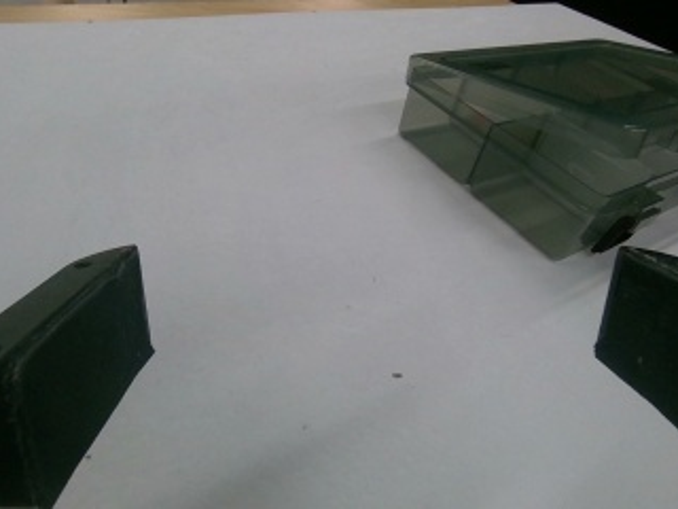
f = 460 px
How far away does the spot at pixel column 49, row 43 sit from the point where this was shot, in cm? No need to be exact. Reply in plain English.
I'd say 30 cm.
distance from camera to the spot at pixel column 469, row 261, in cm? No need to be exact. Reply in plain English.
22 cm or so.
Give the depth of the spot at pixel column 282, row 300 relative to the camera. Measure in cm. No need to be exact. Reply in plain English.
About 18 cm from the camera.
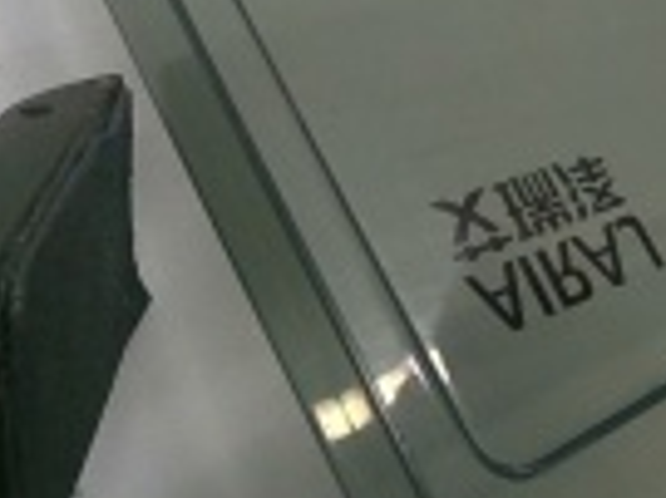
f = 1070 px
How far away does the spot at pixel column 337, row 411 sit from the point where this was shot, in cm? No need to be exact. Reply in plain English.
I'd say 11 cm.
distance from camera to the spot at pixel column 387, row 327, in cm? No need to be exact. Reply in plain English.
11 cm or so.
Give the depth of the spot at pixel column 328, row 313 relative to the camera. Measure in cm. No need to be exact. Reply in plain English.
About 11 cm from the camera.
